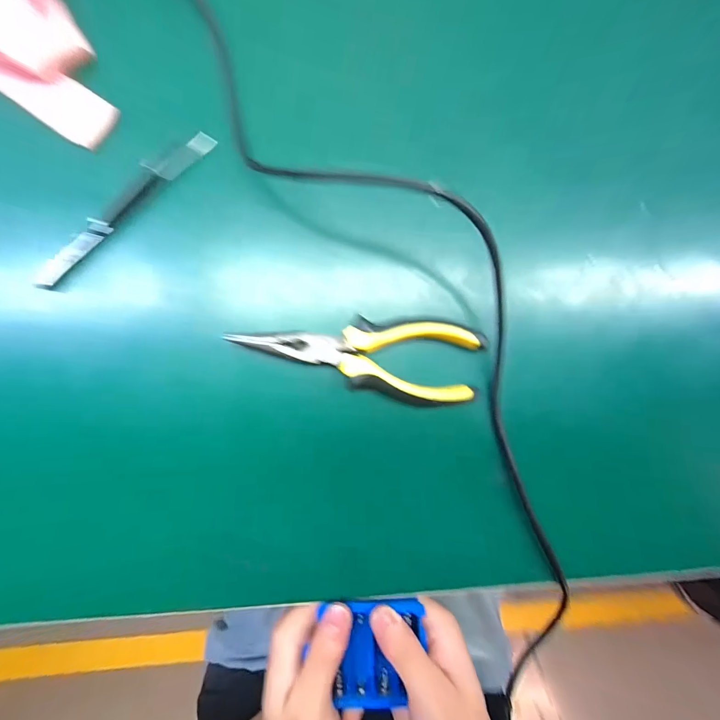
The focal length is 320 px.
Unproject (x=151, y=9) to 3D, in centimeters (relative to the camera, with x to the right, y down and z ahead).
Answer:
(-12.7, -21.4, 19.6)

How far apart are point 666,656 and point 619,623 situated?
96mm

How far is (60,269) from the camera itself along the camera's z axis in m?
0.19

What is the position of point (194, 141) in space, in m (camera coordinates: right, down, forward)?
(-0.101, -0.133, 0.196)

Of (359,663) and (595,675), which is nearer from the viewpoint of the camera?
(359,663)

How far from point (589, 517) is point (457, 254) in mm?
423

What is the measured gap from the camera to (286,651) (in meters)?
0.20

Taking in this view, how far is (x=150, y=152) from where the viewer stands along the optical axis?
19.4 cm

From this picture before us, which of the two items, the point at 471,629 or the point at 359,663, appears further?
the point at 471,629

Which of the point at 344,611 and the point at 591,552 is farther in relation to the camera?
the point at 591,552

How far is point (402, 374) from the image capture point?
216 millimetres

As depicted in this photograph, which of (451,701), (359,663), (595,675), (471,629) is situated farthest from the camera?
(595,675)

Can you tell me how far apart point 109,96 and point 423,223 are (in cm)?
22.1

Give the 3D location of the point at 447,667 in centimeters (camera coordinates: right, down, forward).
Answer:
(5.3, 18.7, 19.5)

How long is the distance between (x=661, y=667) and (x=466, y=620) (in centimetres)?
85.6

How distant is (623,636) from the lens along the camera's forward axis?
775 millimetres

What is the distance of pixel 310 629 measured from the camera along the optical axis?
0.20m

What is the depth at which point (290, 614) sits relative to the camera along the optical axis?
215 millimetres

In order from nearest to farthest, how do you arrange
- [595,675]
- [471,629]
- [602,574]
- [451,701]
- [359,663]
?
[451,701] < [359,663] < [471,629] < [602,574] < [595,675]

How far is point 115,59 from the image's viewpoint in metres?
0.20

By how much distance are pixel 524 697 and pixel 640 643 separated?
0.49m

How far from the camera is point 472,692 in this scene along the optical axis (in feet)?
0.63
